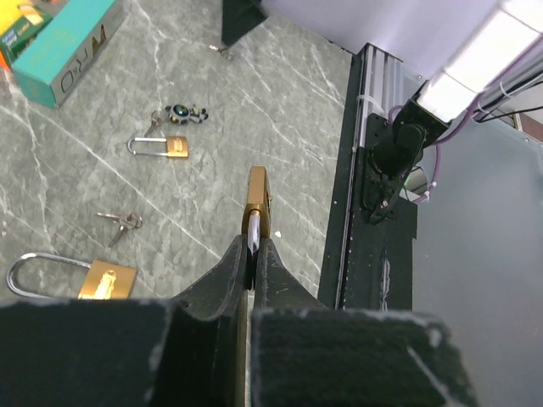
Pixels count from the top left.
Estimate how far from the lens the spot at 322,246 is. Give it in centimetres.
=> 47.3 cm
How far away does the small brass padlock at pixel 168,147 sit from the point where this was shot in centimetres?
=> 42.7 cm
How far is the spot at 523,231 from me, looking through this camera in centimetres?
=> 66.5 cm
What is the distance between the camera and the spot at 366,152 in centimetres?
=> 56.5 cm
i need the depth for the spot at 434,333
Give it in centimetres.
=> 3.3 cm
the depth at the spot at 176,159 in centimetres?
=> 43.6 cm
